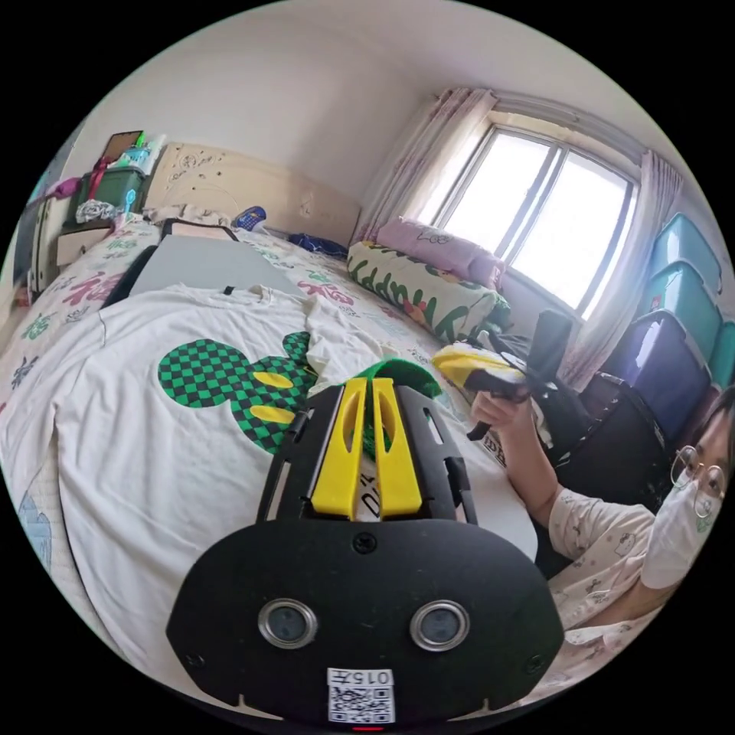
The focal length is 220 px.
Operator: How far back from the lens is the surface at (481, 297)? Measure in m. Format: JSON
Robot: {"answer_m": 1.134}
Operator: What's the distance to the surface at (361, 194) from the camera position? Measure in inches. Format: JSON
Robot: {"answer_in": 97.4}
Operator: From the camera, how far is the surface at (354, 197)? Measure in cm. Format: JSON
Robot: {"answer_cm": 247.5}
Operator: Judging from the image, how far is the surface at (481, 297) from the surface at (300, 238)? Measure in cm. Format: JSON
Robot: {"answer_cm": 207.3}
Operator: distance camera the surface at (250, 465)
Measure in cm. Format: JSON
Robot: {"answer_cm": 24.1}
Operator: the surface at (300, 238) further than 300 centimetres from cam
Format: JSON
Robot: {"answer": false}
